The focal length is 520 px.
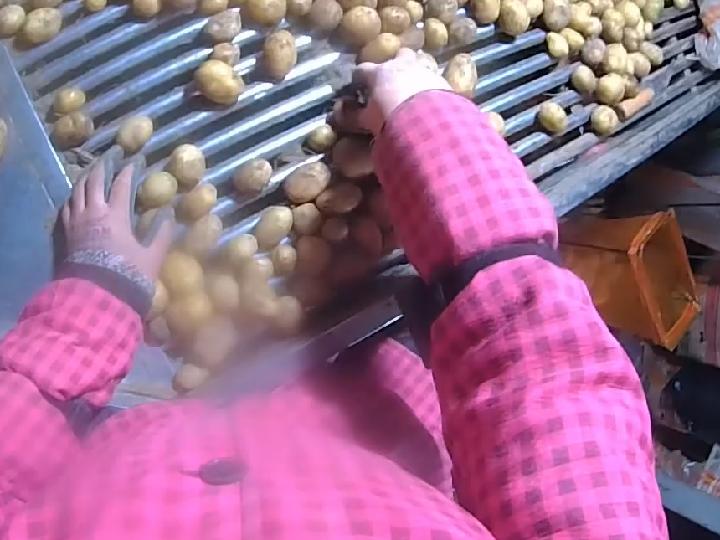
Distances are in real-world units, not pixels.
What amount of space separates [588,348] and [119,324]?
1.102 ft

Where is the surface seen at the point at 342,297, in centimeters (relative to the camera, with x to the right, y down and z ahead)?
(-1.8, 2.9, 53.3)

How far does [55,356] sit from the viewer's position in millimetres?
330

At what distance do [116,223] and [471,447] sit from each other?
33.0 centimetres

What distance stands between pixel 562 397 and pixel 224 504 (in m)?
0.178

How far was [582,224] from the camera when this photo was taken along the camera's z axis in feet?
5.156

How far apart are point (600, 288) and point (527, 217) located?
45.36 inches

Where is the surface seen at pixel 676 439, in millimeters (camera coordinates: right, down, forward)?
(1262, 616, 1656)

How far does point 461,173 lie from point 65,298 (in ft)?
1.021

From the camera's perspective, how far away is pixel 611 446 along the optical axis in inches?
9.01

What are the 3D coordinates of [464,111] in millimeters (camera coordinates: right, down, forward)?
(83, -120, 378)

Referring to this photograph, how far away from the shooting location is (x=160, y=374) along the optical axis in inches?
19.33

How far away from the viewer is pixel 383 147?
402mm

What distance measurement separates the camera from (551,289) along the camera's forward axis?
0.289 metres

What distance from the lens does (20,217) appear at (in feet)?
1.414

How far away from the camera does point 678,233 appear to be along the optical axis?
3.540 feet

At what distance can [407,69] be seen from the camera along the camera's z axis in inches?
17.54
